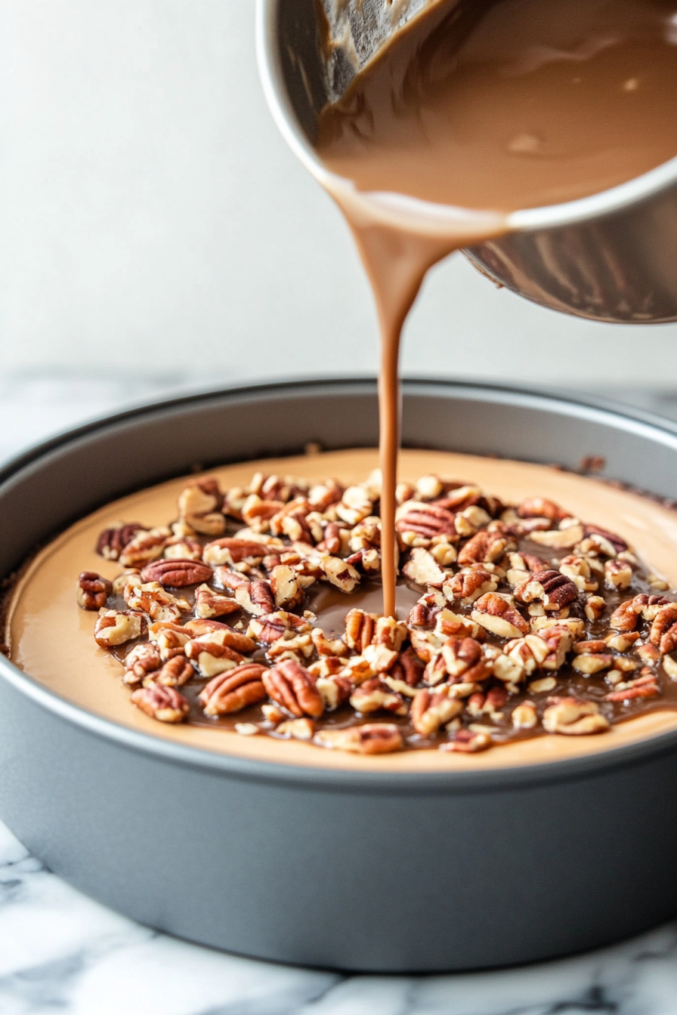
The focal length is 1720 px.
<question>Which one is more distant from the lens: the chopped pecan near (363,739) or the toasted pecan halves near (177,572)?</question>
<answer>The toasted pecan halves.</answer>
<question>What's the overall length of the toasted pecan halves near (177,572) (centimetres)?</question>
<answer>3 cm.</answer>
<question>Longest side of the chopped pecan near (363,739) — how long (centimetres)?</question>
<answer>3 cm.</answer>
